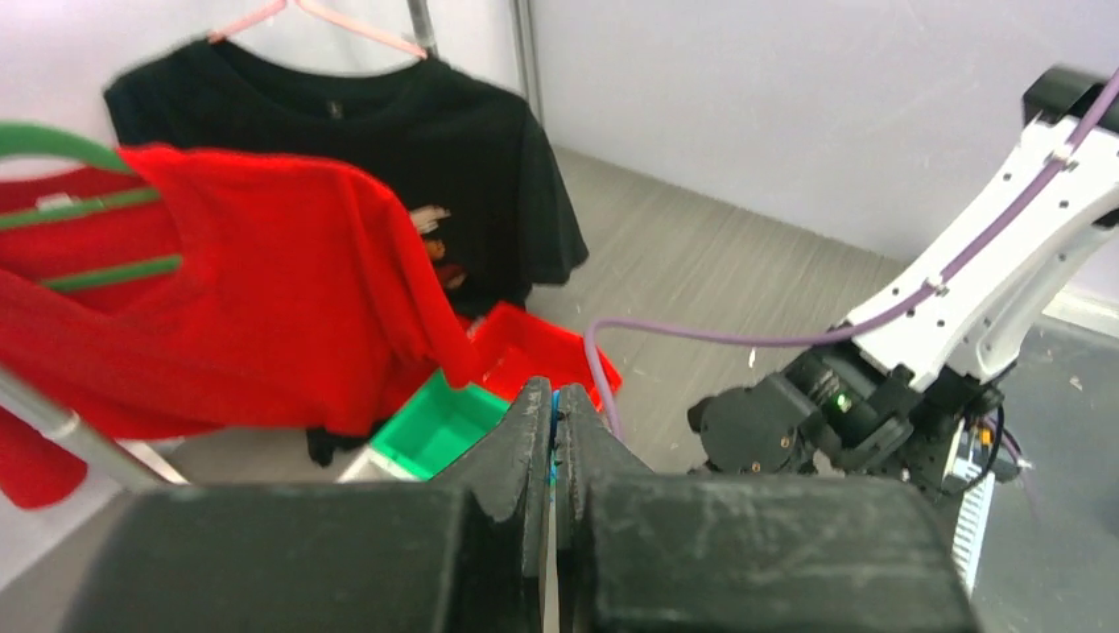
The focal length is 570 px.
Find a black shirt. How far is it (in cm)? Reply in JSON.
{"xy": [441, 132], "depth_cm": 54.6}
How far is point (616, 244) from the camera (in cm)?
90.7
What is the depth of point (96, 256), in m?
0.42
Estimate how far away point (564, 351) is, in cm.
71.5
